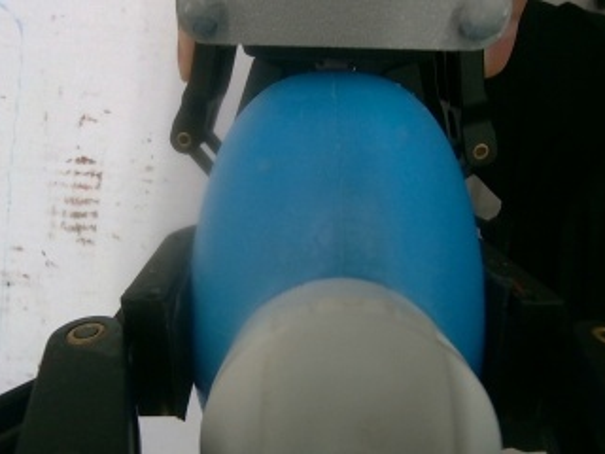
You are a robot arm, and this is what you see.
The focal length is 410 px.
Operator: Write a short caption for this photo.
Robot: Gripper holding a rounded object
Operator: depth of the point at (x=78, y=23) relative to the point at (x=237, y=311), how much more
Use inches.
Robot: 10.0
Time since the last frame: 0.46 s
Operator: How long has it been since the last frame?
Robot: 0.46 s
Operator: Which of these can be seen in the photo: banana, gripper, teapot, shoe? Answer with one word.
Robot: gripper
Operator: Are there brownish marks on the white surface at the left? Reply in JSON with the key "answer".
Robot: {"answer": "yes"}
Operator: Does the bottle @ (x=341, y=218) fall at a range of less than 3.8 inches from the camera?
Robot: Yep.
